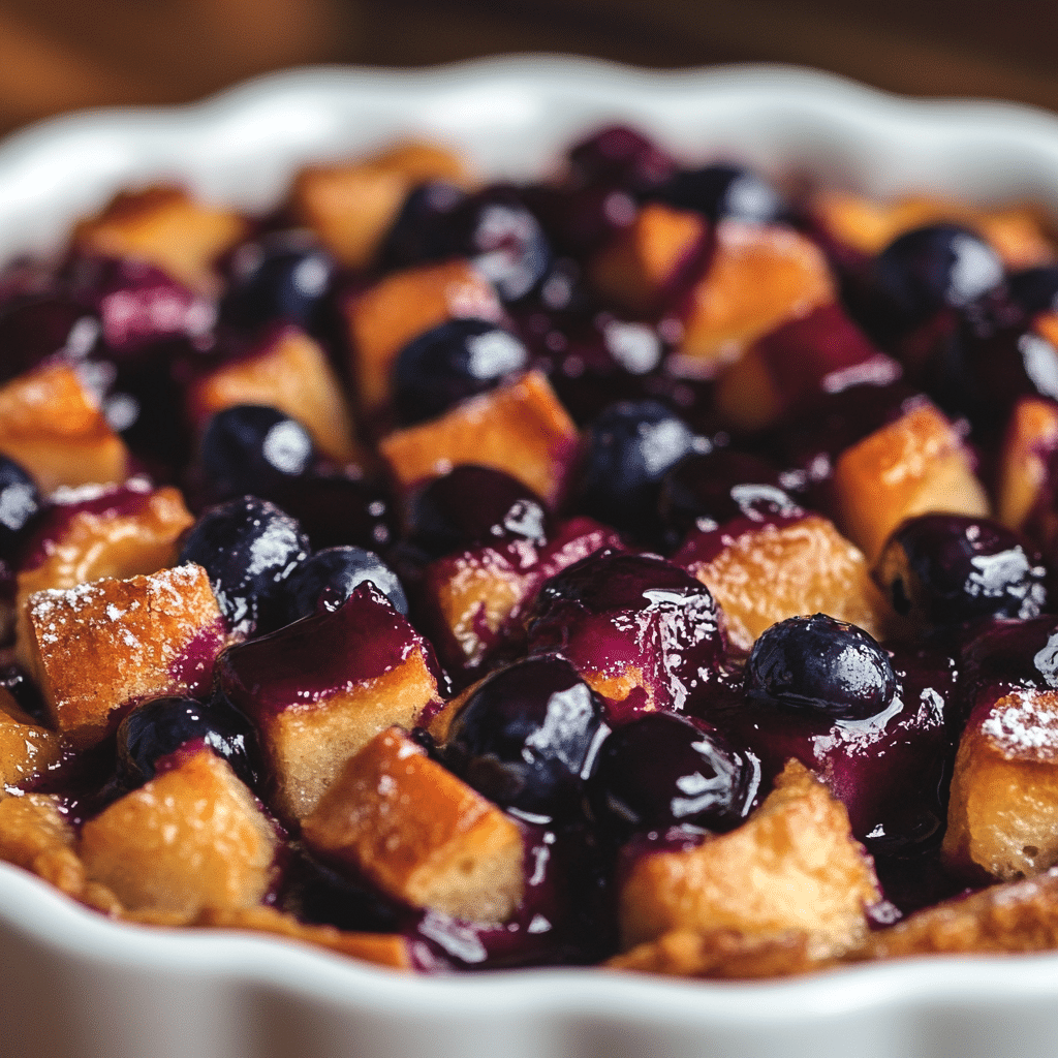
Subtracting the depth of the glossy blueberry at [528, 739] from that of the spot at [519, 286] gives 3.8 in.
The straight-line distance between the glossy blueberry at [528, 739] and the golden brown bread cube at [760, 875] is 1.0 in.
The distance from the camera to the golden brown bread cube at [760, 875] is 8.8 in.
The picture puts the spot at [457, 412] at a depth of 11.3 in.
Measured from the camera, the spot at [517, 621] is 10.1 in away.
